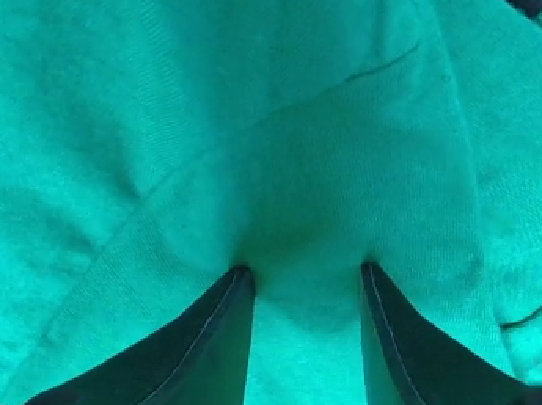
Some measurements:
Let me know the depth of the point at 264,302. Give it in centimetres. 15.4 centimeters
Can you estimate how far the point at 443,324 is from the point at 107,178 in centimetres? 8.8 centimeters
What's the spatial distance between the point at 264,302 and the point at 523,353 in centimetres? 7.2 centimeters
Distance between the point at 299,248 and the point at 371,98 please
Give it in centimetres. 4.1 centimeters
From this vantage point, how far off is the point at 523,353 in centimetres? 16.0 centimeters
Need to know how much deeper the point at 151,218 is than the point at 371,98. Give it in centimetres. 2.1 centimeters
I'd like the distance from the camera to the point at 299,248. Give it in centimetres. 14.3 centimeters
